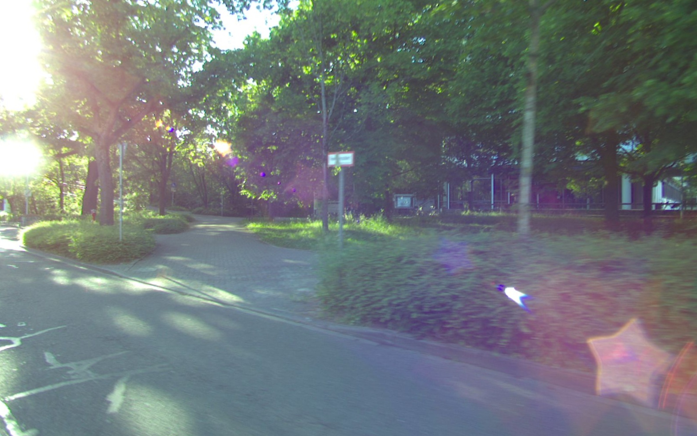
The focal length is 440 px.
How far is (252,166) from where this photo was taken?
69.9 feet

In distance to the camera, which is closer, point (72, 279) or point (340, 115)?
point (72, 279)

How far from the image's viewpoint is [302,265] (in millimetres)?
10162

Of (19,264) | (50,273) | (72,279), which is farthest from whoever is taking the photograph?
(19,264)

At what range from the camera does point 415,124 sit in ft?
65.3

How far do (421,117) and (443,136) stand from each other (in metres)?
6.73

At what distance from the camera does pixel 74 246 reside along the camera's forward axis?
12.5 metres

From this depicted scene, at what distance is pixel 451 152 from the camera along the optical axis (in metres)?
26.2

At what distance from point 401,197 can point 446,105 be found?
21.5 m

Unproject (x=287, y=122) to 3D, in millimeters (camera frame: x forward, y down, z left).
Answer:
(20126, -4295, 2807)

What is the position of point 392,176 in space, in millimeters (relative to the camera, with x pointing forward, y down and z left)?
(19490, -1787, -1934)

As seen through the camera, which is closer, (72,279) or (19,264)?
(72,279)

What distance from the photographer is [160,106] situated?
1779 centimetres

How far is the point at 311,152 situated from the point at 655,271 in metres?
15.7

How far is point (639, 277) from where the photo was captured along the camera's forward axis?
13.6 feet

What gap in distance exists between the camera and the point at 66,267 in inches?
424

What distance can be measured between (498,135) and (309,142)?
322 inches

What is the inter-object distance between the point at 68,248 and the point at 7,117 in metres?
25.6

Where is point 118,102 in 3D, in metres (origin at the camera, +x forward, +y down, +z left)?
(14.76, -3.87, 7.98)

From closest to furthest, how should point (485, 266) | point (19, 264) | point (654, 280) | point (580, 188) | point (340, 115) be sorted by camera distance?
point (654, 280)
point (485, 266)
point (19, 264)
point (340, 115)
point (580, 188)

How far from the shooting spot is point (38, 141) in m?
30.4

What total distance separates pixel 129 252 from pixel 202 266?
2.99m
